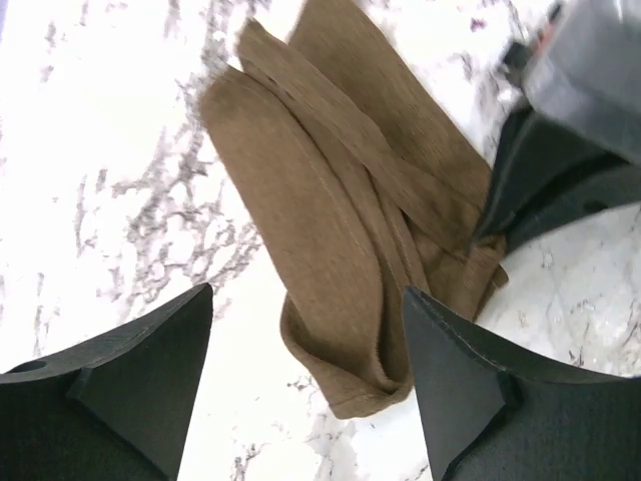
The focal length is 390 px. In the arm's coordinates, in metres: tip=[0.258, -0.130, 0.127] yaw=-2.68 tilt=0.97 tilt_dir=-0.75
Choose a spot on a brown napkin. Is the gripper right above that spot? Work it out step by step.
Brown napkin: at (359, 180)
Where the gripper would land: (386, 278)
Offset right in the image ≈ -0.016 m
Offset up in the image ≈ 0.059 m
Image right, in the arm's axes = (cos(yaw), sin(yaw)) = (cos(-2.68), sin(-2.68)) = (-0.895, -0.445)
Image up, in the arm's axes = (-sin(yaw), cos(yaw)) = (0.445, -0.895)
Move = offset right × image right + offset up × image up = -0.016 × (-0.895, -0.445) + 0.059 × (0.445, -0.895) = (0.041, -0.046) m
Goal = tip + move = (0.258, -0.130) + (0.041, -0.046) = (0.299, -0.176) m
Length of the move = √(0.041² + (-0.046)²) = 0.062 m
Lined up (within 0.02 m)? 0.062 ≥ 0.02, so no
